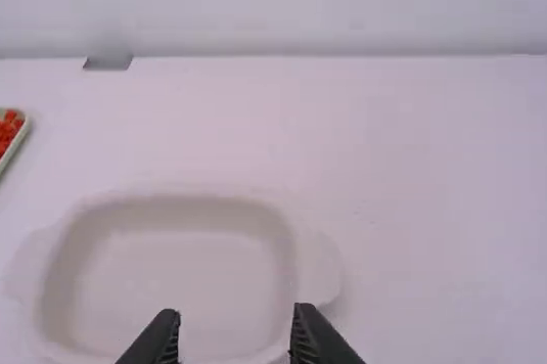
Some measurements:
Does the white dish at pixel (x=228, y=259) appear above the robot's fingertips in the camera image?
yes
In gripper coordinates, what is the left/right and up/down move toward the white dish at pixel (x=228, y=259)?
left: 0.3 in, then down: 5.1 in
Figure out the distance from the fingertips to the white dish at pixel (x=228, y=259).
9.3 in
